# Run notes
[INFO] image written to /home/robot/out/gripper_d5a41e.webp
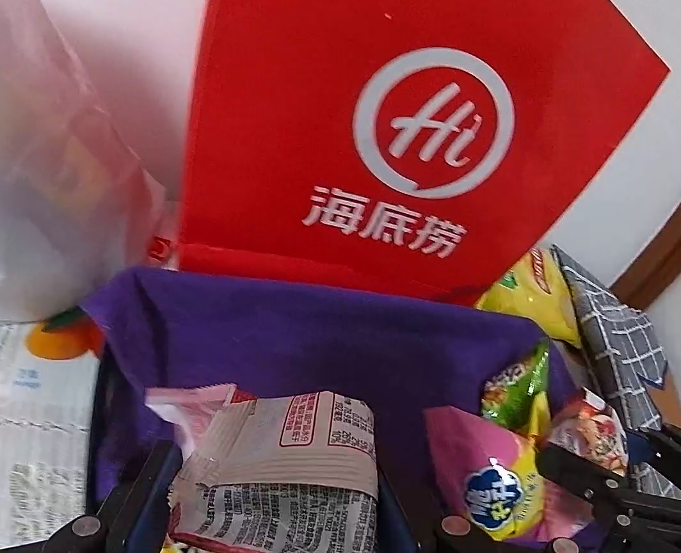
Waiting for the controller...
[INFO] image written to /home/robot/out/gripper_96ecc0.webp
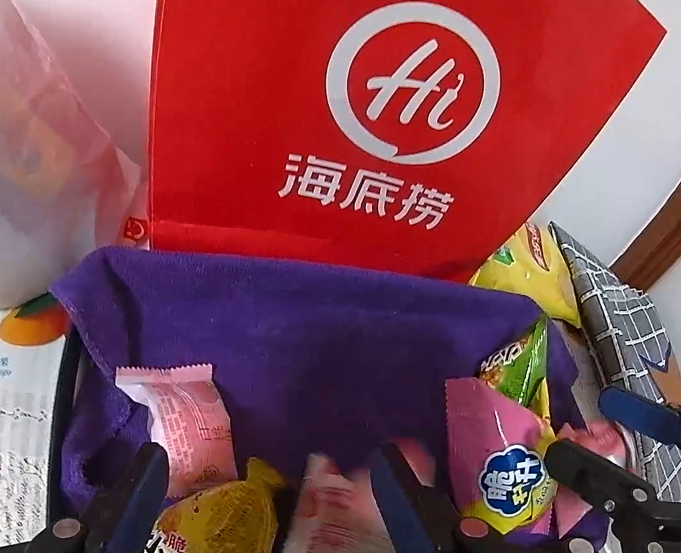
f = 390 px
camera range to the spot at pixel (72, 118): 16 cm
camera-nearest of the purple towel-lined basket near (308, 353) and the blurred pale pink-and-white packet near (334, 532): the blurred pale pink-and-white packet
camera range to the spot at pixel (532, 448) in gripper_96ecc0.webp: 17 cm
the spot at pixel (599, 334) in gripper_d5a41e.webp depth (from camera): 35 cm
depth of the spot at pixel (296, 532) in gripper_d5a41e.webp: 8 cm
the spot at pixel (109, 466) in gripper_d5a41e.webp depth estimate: 13 cm
